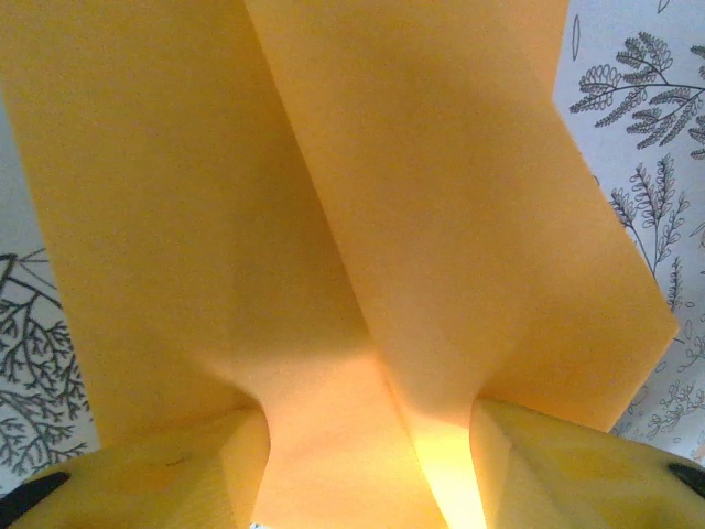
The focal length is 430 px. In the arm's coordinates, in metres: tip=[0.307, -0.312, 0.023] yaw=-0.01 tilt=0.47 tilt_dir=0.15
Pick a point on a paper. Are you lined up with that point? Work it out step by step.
Paper: at (630, 83)
Going straight down, the gripper lands at: (353, 407)
Gap right in the image ≈ 0.076 m
Gap up in the image ≈ 0.068 m
Image right, in the arm's axes = (cos(yaw), sin(yaw)) = (cos(-0.01), sin(-0.01)) = (1.000, -0.010)
Image up, in the arm's axes = (-sin(yaw), cos(yaw)) = (0.010, 1.000)
Move = gap right × image right + gap up × image up = 0.076 × (1.000, -0.010) + 0.068 × (0.010, 1.000) = (0.077, 0.067) m
Target = tip + move = (0.307, -0.312) + (0.077, 0.067) = (0.384, -0.245) m
Length of the move = √(0.077² + 0.067²) = 0.102 m
Lined up (within 0.02 m)? 0.102 ≥ 0.02, so no
